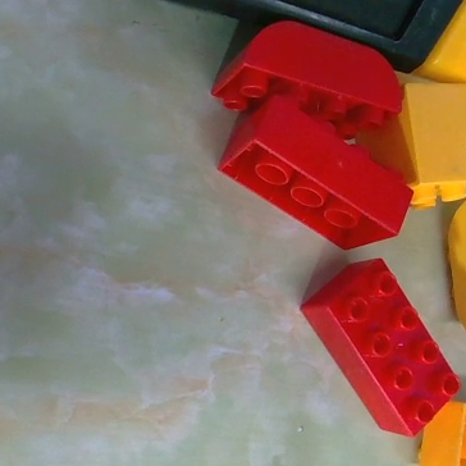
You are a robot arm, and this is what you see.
**With the gripper held still, toward which side of the image should the small red lego at column 339, row 80 be moved to come in line with it?**
Left

**is the long red lego at column 360, row 314 farther than 0.08 m from the gripper fingertips, measured straight-line? (Y/N)**
Y

